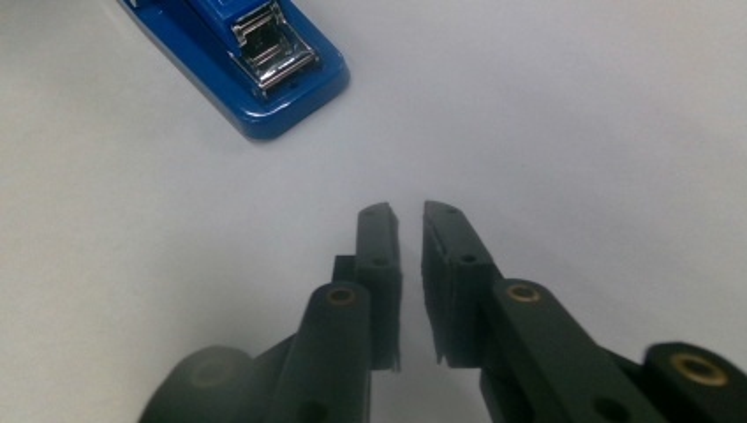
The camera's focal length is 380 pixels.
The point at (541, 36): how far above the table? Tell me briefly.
Its height is 0.0 in.

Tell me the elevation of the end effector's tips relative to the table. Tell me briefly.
The tips are 0.7 in up.

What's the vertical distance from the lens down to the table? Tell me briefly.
The camera is at 4.9 in.

